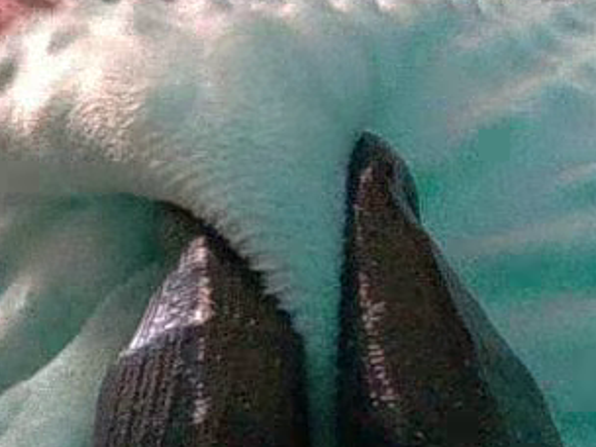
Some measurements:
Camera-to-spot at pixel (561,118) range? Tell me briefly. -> The depth is 13.0 cm.
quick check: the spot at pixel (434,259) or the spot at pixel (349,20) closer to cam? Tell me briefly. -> Looks like the spot at pixel (434,259).
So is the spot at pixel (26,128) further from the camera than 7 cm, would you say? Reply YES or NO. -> YES
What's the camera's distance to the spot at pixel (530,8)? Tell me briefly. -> Looks like 17.5 cm.
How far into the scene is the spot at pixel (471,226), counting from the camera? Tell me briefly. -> Depth: 11.3 cm.
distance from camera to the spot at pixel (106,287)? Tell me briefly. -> It's about 10.1 cm away.
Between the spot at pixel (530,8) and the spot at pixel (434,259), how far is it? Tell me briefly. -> ~12.0 cm
